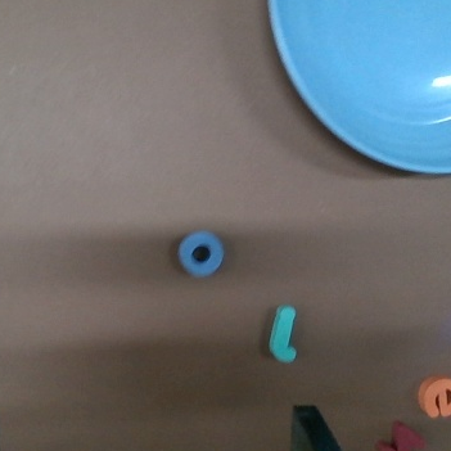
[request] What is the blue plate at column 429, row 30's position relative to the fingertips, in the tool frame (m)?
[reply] Head 0.159 m to the right, 0.167 m up and 0.143 m forward.
